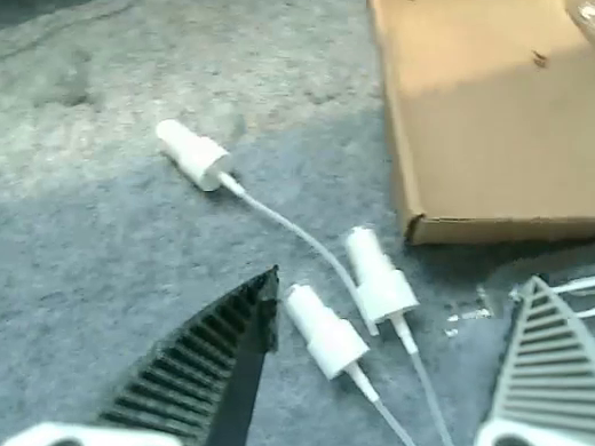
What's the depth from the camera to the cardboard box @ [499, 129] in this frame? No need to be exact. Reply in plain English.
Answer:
About 26 cm from the camera.
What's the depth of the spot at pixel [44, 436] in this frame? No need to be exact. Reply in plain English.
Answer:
About 8 cm from the camera.
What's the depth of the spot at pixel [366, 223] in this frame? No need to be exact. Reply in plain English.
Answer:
About 25 cm from the camera.
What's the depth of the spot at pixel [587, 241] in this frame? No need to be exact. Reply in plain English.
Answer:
About 23 cm from the camera.
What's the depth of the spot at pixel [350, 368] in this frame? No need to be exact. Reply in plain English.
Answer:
About 23 cm from the camera.
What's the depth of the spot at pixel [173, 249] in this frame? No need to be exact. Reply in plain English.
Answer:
About 26 cm from the camera.
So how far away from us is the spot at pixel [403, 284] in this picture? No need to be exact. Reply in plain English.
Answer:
The camera is 23 cm from the spot at pixel [403, 284].
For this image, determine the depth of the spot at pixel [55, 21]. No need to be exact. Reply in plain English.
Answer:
About 30 cm.
